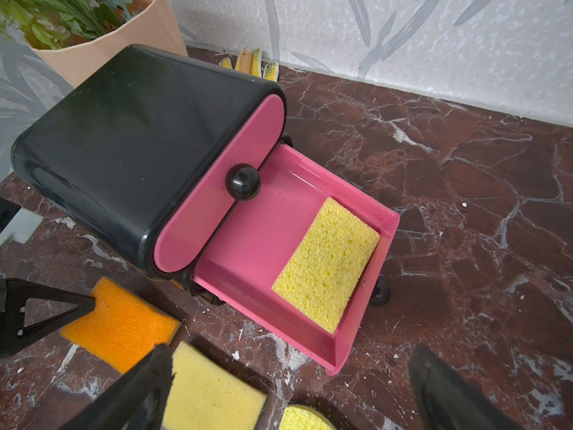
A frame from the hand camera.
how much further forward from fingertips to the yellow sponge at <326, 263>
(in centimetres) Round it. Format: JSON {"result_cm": 16}
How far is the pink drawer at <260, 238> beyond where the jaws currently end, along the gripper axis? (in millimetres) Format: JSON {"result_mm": 176}
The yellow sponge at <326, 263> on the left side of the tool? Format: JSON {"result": false}
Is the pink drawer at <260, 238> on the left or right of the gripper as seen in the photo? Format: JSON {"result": "left"}
